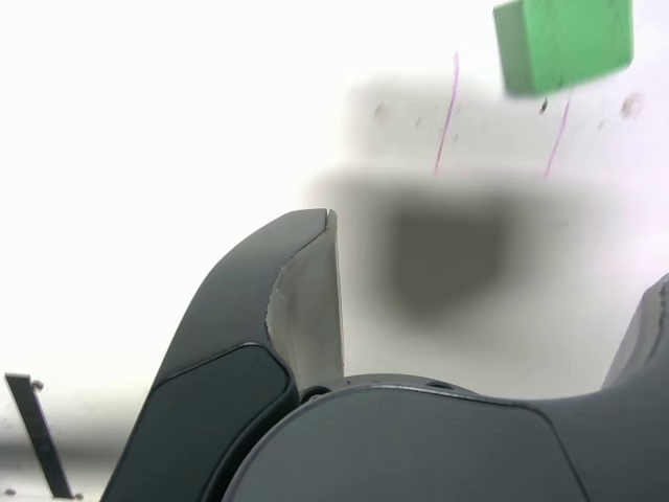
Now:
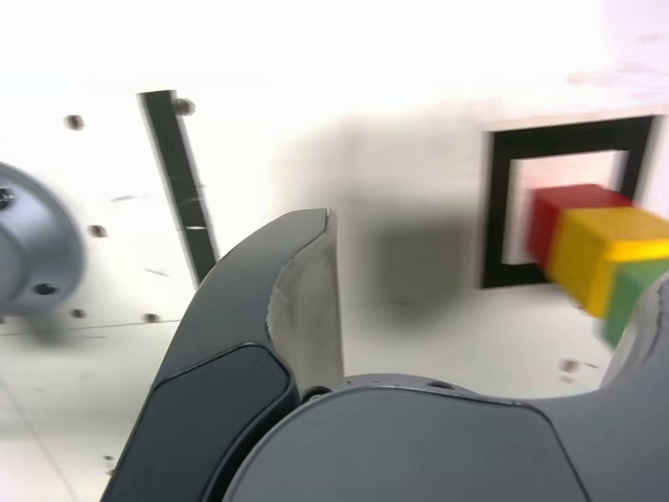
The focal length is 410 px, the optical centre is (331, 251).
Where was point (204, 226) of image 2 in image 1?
[50, 447]
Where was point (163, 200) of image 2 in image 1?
[20, 429]
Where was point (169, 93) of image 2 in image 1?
[25, 376]
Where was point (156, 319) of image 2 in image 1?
[12, 493]
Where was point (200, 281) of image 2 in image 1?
[47, 476]
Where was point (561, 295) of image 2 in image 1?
out of view
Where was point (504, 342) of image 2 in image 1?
out of view
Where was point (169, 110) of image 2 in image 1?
[25, 384]
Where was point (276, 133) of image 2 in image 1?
[100, 408]
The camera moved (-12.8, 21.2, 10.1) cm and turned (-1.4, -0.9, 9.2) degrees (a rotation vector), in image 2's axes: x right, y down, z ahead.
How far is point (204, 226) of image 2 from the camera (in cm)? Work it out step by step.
Same point in image 1: (50, 447)
Lens distortion: small
Without the rotation = (50, 447) rotated by (1.4, 0.9, -9.2) degrees = (96, 474)
Parallax in y = 474 - 226 = 248 px
Pixels from centre = 474 - 251 = 223 px
Depth = (focal length * move down - pixels from centre * move ahead) / parallax = (410 * 21.2 - 223 * 10.1) / 248 = (8692 - 2252.3) / 248 = 6439.7 / 248 = 26.0 cm
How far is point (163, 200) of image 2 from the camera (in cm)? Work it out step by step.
Same point in image 1: (20, 429)
Lens distortion: small
Without the rotation = (20, 429) rotated by (1.4, 0.9, -9.2) degrees = (64, 461)
Parallax in y = 461 - 200 = 261 px
Pixels from centre = 461 - 251 = 210 px
Depth = (focal length * move down - pixels from centre * move ahead) / parallax = (410 * 21.2 - 210 * 10.1) / 261 = (8692 - 2121) / 261 = 6571 / 261 = 25.2 cm
